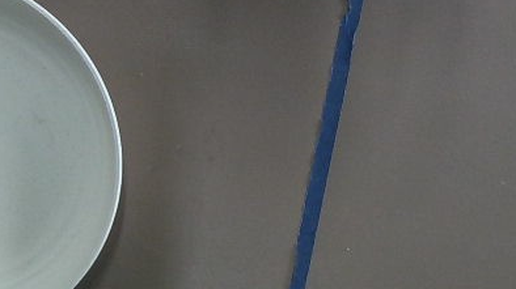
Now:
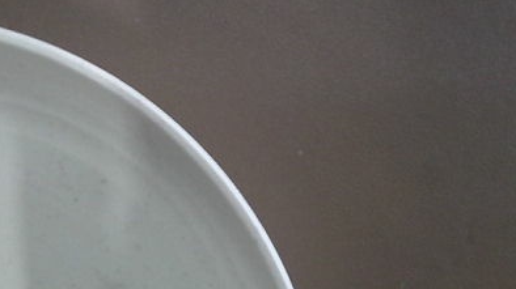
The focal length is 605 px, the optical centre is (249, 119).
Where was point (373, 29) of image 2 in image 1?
[187, 21]
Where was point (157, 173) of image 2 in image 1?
[70, 68]
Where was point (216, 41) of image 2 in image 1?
[112, 11]
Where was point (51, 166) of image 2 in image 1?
[19, 55]
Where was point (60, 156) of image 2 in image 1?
[25, 51]
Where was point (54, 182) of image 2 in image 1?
[19, 63]
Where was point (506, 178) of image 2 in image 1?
[235, 104]
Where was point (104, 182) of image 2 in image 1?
[44, 68]
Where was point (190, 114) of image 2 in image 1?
[93, 44]
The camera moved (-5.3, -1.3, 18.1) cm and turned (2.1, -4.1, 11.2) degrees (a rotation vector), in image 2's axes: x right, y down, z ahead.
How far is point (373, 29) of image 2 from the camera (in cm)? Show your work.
Match in image 1: (187, 21)
Lens distortion: small
Without the rotation = (187, 21) rotated by (-2.1, 4.1, -11.2) degrees = (215, 54)
Shift in x = 215 − 373 = -158 px
Pixels from centre = 215 − 249 = -34 px
Depth = (focal length × move right − pixels from centre × move ahead) / shift = (605 × (-5.3) − (-34) × 18.1) / (-158) = (-3206.5 − (-615.4)) / (-158) = -2591.1 / (-158) = 16.4 cm
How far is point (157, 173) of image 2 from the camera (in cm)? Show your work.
Match in image 1: (70, 68)
Lens distortion: small
Without the rotation = (70, 68) rotated by (-2.1, 4.1, -11.2) degrees = (112, 122)
Shift in y = 122 − 173 = -51 px
Pixels from centre = 122 − 119 = 3 px
Depth = (focal length × move down − pixels from centre × move ahead) / shift = (605 × (-1.3) − 3 × 18.1) / (-51) = (-786.5 − 54.3) / (-51) = -840.8 / (-51) = 16.5 cm
